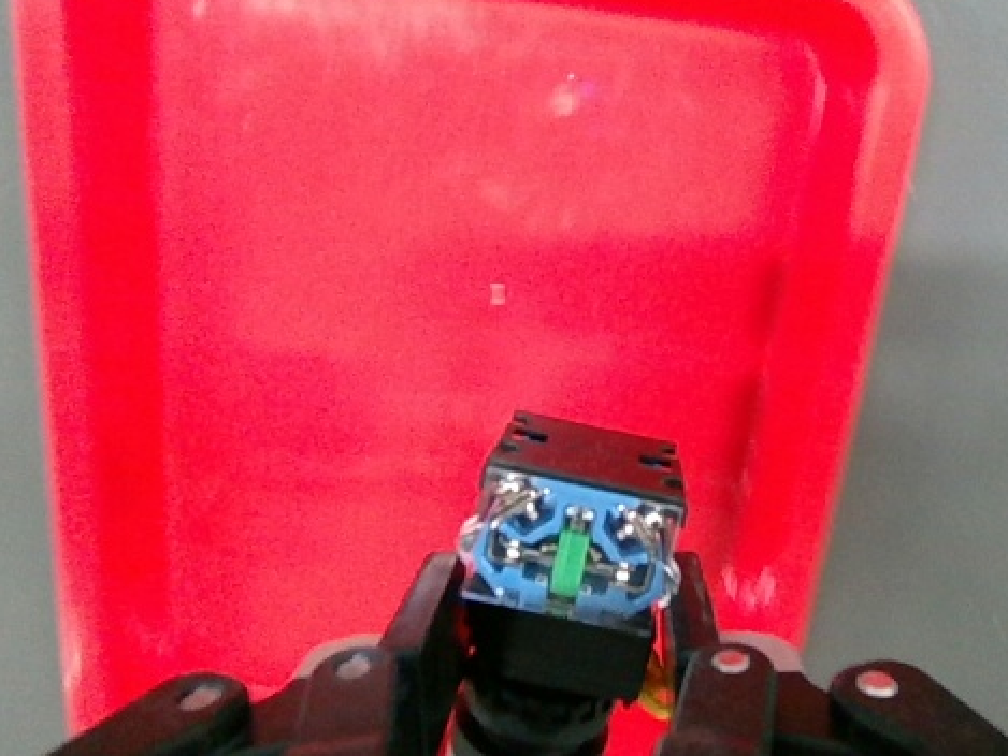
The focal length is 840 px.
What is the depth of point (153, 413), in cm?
29.2
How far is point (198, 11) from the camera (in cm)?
25.7
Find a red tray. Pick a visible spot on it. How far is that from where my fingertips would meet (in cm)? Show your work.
Where the fingertips would meet: at (564, 635), depth ≈ 16.4 cm
Red tray: at (402, 162), depth ≈ 27.1 cm
Ahead = object depth - fingertip depth = 27.1 - 16.4 = 10.7 cm
Right of the fingertips ≈ -5.9 cm
Down from the fingertips ≈ -11.4 cm
Straight-line distance = √(ahead² + right² + down²) = √(10.7² + (-5.9)² + (-11.4)²) = 16.7 cm
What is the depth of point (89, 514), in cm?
28.5
